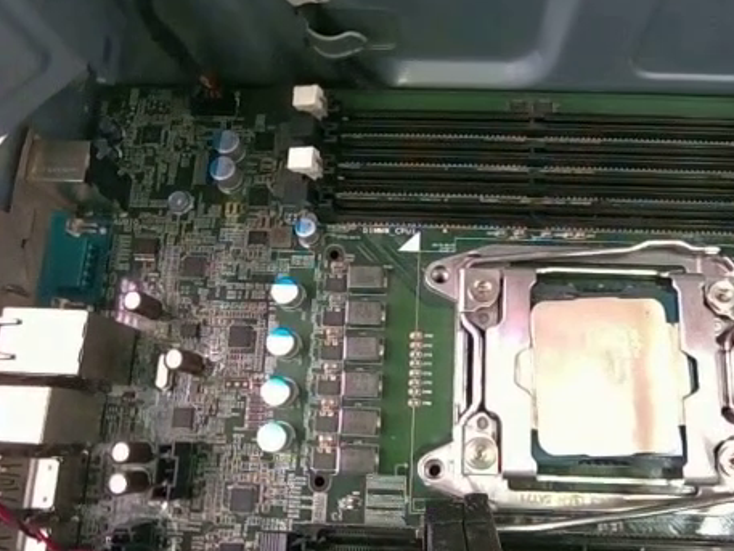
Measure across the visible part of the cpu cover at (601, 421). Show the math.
Real size ≈ 7.5 cm
Endpoints: (595, 250), (605, 515)
Size in pixels = √((605 − 595)² + (515 − 250)²) = 265 px
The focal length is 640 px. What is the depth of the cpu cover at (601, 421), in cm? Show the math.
Depth = focal length × real size ÷ size in pixels = 640 × 7.5 ÷ 265 = 18.1 cm
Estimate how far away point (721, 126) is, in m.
0.198
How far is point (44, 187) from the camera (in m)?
0.179
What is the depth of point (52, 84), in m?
0.153
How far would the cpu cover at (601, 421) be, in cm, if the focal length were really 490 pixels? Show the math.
Depth = focal length × real size ÷ size in pixels = 490 × 7.5 ÷ 265 = 13.9 cm
